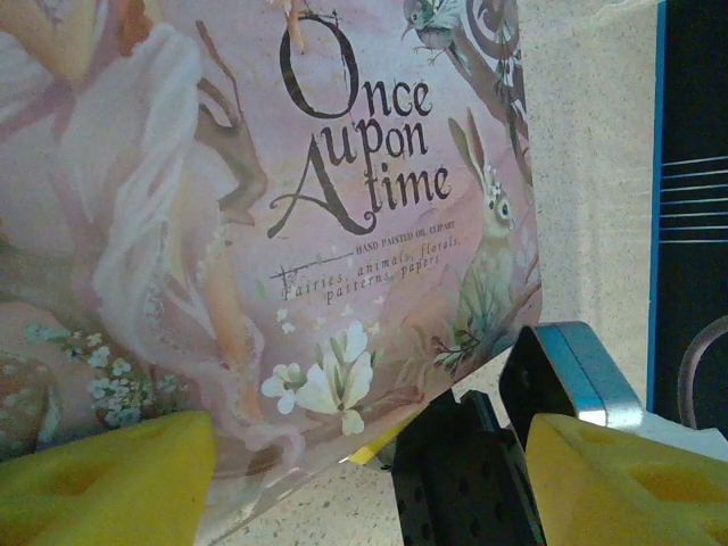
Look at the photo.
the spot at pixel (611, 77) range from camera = 48 cm
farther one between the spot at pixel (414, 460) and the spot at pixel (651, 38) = the spot at pixel (651, 38)
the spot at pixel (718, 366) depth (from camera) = 59 cm
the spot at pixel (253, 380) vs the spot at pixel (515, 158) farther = the spot at pixel (515, 158)
